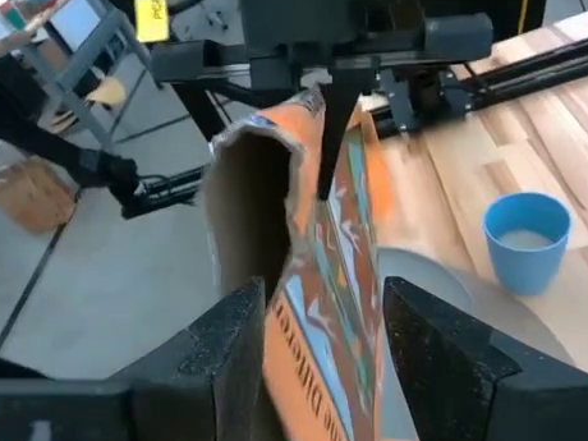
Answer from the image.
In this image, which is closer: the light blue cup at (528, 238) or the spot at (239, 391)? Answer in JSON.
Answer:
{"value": "spot at (239, 391)"}
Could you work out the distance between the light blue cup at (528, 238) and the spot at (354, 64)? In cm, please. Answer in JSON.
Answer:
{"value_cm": 35.3}
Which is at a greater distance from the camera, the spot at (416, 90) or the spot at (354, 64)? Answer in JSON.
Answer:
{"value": "spot at (416, 90)"}
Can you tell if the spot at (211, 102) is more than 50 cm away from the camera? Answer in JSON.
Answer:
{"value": true}
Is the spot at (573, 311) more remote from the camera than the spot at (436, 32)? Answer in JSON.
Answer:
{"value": true}
